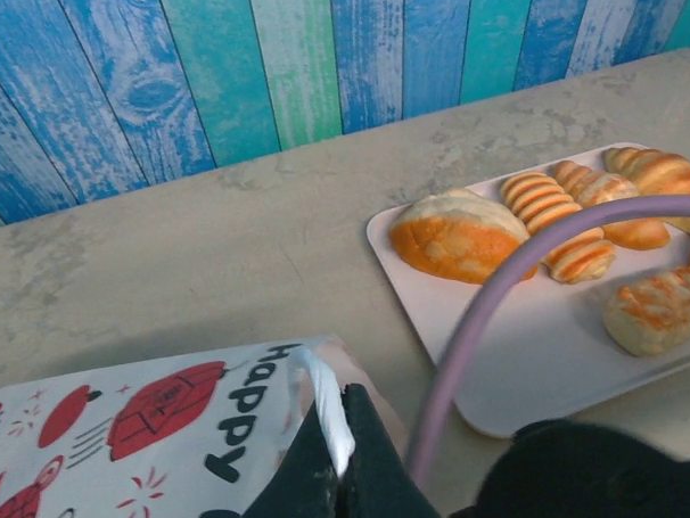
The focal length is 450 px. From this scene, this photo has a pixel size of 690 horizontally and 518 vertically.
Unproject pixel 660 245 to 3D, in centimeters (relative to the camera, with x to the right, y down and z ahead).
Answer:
(31.9, -1.4, 44.9)

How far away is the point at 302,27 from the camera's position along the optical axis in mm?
534

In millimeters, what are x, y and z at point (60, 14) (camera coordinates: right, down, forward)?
(-292, -252, 446)

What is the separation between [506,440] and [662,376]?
0.145 m

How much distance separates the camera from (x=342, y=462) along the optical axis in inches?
2.55

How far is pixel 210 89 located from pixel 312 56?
0.446 ft

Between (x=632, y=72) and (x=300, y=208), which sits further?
(x=632, y=72)

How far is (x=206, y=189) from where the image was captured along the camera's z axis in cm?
58.0

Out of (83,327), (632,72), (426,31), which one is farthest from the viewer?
(632,72)

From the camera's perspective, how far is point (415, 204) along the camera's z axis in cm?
47.2

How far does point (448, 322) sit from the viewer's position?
421 mm

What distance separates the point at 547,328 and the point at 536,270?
0.068m

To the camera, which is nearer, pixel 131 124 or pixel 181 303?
pixel 181 303

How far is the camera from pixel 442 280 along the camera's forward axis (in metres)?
0.454

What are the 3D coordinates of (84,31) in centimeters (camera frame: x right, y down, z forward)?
(-27.8, -24.3, 46.3)

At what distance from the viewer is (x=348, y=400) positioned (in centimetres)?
8.4

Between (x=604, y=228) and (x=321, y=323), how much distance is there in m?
0.309

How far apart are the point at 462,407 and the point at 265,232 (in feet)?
0.942

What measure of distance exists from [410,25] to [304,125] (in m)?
0.191

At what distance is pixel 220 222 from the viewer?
537 mm

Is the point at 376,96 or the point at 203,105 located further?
the point at 376,96

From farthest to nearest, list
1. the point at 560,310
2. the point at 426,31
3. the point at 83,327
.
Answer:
the point at 426,31, the point at 83,327, the point at 560,310

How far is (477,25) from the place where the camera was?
1.983ft
